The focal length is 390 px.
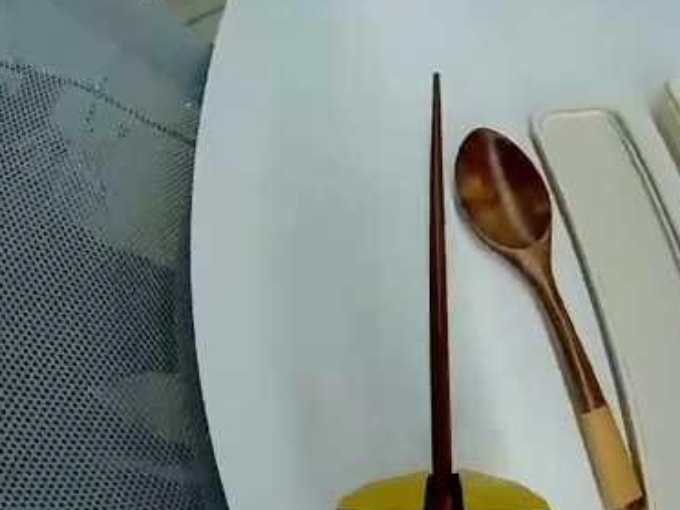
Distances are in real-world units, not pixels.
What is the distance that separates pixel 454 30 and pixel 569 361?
0.723ft

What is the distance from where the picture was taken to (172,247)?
0.835 feet

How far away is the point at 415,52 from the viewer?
0.222 m

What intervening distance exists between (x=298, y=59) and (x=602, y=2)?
244mm

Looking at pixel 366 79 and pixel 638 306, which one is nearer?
pixel 638 306

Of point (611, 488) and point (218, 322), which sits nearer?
point (611, 488)

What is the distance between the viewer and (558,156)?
0.168m

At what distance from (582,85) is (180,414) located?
0.307 meters

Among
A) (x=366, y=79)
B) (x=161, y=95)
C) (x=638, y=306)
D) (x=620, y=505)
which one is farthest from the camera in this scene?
(x=161, y=95)

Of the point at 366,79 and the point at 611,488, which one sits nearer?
the point at 611,488

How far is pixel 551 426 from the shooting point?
12.7 centimetres

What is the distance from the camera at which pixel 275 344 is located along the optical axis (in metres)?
0.174

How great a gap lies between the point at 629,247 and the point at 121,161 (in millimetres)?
309

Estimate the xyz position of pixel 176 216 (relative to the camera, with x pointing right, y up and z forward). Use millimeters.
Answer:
(-119, 30, 262)

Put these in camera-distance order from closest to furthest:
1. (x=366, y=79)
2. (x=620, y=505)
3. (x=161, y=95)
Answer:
1. (x=620, y=505)
2. (x=366, y=79)
3. (x=161, y=95)

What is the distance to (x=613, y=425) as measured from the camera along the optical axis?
11.4 cm

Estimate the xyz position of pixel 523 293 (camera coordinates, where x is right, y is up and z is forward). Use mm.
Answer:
(77, -15, 150)

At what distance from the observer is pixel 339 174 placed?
198 mm

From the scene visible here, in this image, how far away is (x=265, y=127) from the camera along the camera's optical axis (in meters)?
0.228

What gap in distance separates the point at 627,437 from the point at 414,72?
8.94 inches

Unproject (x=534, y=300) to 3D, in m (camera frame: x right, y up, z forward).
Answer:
(0.082, -0.018, 0.147)

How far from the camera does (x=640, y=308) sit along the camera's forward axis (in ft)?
0.428

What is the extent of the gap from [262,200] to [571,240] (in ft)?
0.513
